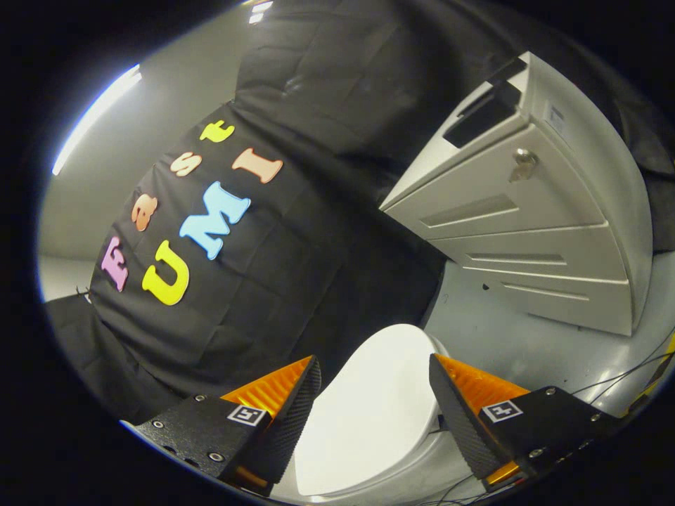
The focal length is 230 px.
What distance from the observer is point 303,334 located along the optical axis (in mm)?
1000

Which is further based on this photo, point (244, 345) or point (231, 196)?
point (231, 196)

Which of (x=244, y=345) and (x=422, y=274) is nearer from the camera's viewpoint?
(x=244, y=345)

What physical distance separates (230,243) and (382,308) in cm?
84.1

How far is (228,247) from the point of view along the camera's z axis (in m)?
1.051

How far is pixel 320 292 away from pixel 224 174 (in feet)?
3.022

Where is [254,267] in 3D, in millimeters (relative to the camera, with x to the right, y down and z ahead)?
(-398, 74, 1044)

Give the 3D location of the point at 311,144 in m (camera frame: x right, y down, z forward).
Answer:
(-0.168, -0.677, 1.131)

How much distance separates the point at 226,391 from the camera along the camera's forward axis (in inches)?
33.99

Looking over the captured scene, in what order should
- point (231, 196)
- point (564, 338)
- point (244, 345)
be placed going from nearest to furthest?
point (564, 338) → point (244, 345) → point (231, 196)

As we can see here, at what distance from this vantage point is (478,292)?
0.815 meters

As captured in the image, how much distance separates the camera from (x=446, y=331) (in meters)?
0.882

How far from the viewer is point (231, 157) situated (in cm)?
115.9

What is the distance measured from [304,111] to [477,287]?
51.36 inches

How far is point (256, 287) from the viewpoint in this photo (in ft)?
3.360

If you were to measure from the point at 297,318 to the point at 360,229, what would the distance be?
58.4cm

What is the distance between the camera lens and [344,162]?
1125 mm

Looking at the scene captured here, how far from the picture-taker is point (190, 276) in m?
0.997

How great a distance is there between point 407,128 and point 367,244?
66.6cm

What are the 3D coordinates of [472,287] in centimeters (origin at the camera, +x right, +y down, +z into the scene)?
(58.5, 17.3, 87.0)

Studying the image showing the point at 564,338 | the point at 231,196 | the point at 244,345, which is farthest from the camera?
the point at 231,196

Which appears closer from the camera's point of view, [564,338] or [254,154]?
[564,338]

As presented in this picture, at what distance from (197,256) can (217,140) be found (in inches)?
33.97
